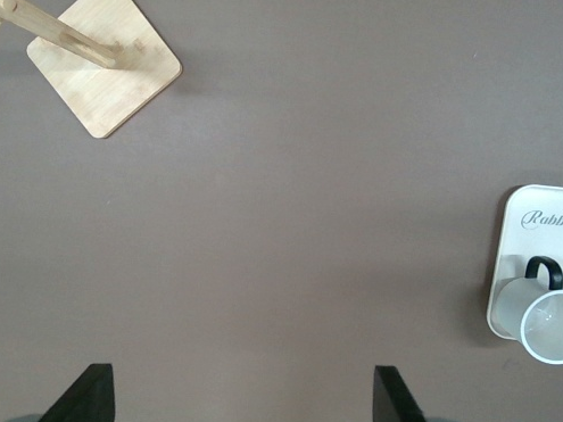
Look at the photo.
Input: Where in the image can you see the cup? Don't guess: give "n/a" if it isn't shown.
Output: (559, 328)
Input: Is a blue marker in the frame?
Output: No.
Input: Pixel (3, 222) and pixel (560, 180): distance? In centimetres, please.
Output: 80.0 centimetres.
